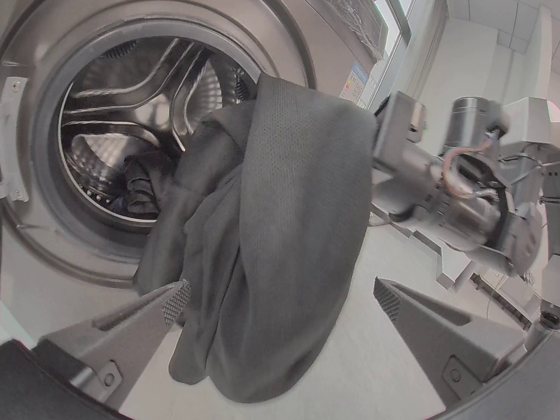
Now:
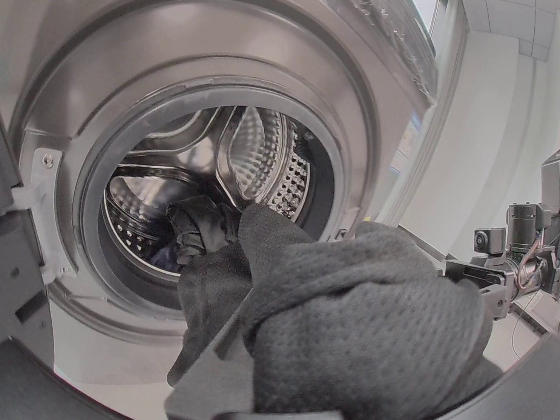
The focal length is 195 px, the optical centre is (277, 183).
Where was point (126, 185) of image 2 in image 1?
[88, 147]
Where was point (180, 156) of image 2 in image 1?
[137, 112]
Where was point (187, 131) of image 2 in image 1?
[144, 86]
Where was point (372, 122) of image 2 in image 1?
[306, 64]
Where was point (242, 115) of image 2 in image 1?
[198, 74]
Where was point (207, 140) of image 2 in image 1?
[163, 96]
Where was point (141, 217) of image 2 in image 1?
[102, 179]
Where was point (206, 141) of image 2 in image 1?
[162, 98]
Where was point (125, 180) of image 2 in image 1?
[87, 140]
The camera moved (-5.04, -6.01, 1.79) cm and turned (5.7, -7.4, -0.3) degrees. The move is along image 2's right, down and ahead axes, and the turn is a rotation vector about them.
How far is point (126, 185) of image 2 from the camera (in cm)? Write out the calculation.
In image 1: (88, 147)
Lens distortion: too large to triangulate
Estimated depth ≈ 37.2 cm
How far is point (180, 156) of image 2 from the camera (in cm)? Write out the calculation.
In image 1: (137, 112)
Lens distortion: too large to triangulate
Estimated depth ≈ 39.9 cm
